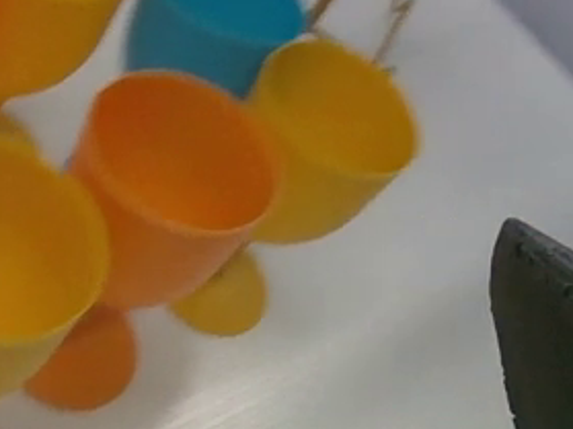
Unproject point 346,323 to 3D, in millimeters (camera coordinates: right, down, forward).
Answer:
(36, 67, 572)

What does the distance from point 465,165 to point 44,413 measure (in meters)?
0.410

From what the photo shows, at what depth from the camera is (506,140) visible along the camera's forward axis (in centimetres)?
77.4

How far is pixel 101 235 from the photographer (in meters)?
0.316

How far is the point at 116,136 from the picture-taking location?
37.4 centimetres

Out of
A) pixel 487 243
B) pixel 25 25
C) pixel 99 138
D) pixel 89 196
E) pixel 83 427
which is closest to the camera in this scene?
pixel 89 196

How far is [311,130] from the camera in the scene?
44.7cm

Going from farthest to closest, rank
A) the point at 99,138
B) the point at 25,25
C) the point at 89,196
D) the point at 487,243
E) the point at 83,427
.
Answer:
the point at 487,243, the point at 83,427, the point at 25,25, the point at 99,138, the point at 89,196

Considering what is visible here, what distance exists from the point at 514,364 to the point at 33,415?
35.4 cm

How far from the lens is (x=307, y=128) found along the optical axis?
1.461ft

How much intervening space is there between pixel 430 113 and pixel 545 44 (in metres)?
0.261

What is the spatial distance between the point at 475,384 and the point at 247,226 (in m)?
0.296

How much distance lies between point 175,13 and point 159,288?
5.09 inches

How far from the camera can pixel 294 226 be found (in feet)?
1.439

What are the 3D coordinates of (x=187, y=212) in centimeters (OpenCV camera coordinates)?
(-4.5, -0.2, 40.6)

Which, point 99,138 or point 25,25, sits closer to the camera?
point 99,138

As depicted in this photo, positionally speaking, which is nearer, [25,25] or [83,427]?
[25,25]

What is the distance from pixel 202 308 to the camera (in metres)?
0.524

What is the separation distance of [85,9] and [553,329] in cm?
31.6

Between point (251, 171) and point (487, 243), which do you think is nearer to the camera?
point (251, 171)

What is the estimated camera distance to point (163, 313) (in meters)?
0.512

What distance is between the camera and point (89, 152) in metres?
0.332

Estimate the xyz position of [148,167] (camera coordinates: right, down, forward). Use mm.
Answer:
(-62, -22, 397)
